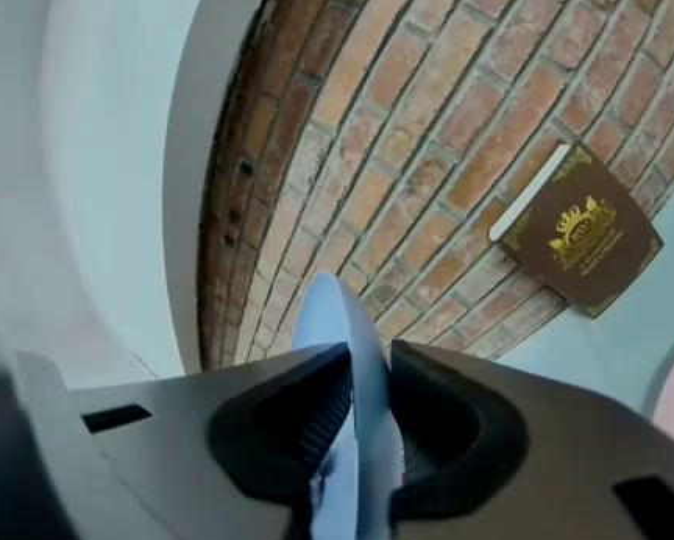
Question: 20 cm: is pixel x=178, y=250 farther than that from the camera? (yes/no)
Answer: yes

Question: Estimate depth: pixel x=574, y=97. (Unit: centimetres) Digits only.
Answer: 15.3

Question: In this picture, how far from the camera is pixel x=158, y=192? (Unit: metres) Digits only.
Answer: 0.349

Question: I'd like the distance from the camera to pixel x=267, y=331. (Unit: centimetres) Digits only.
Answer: 68.7

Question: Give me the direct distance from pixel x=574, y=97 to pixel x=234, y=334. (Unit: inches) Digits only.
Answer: 39.5

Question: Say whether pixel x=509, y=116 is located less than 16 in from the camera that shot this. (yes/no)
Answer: yes

